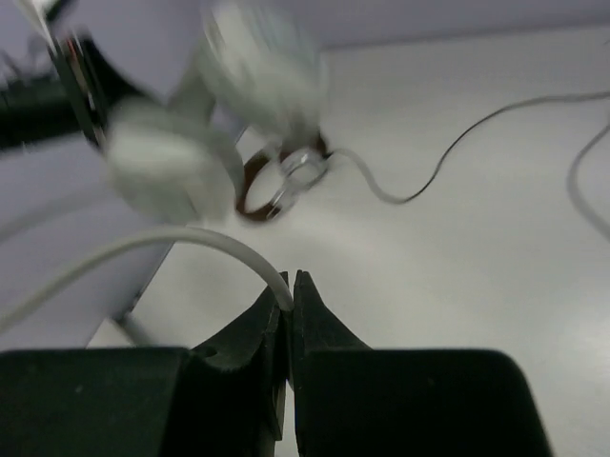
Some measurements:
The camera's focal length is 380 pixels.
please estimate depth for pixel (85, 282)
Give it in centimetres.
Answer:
75.0
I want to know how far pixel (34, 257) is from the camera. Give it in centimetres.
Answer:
67.9
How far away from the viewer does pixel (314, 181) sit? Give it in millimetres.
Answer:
642
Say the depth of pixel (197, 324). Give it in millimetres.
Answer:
646
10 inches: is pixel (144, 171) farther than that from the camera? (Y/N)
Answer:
N
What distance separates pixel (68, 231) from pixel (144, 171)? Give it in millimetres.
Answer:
609
